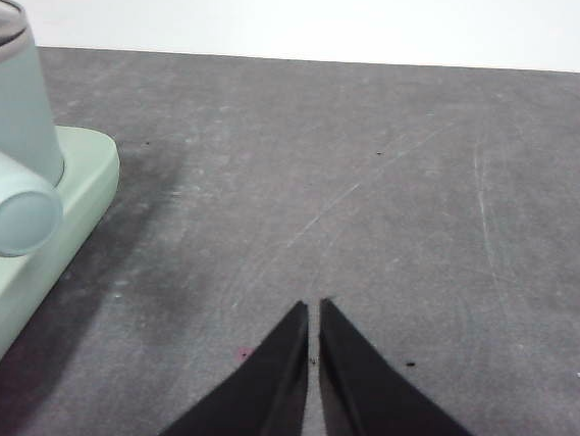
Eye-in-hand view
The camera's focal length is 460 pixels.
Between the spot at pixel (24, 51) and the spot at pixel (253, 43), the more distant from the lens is the spot at pixel (253, 43).
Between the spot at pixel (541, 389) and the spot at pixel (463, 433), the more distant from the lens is the spot at pixel (541, 389).
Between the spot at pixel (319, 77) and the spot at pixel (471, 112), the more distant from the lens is the spot at pixel (319, 77).
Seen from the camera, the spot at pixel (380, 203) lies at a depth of 15 inches.
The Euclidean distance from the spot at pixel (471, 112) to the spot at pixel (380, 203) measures 9 inches.
